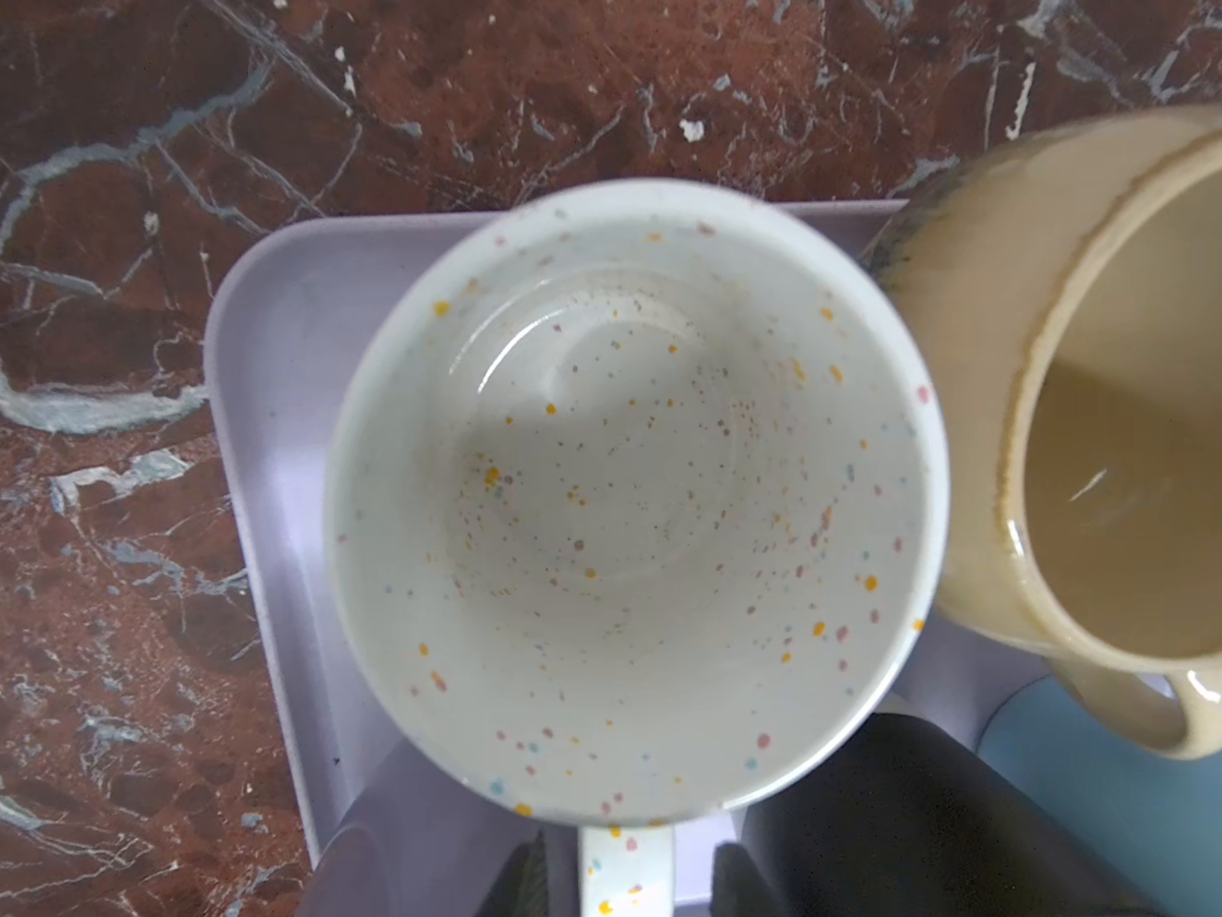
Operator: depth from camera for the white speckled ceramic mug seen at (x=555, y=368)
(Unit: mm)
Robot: Its depth is about 130 mm.
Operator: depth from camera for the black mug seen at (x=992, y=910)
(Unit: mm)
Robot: Its depth is about 111 mm.
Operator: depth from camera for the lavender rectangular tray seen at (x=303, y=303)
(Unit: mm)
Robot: Its depth is about 159 mm.
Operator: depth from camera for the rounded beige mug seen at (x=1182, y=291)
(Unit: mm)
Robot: Its depth is about 134 mm.
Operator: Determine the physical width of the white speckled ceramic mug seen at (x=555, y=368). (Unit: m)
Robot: Around 0.088 m across.
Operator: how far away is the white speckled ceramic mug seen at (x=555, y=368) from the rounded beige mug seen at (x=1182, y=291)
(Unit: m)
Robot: I get 0.137 m.
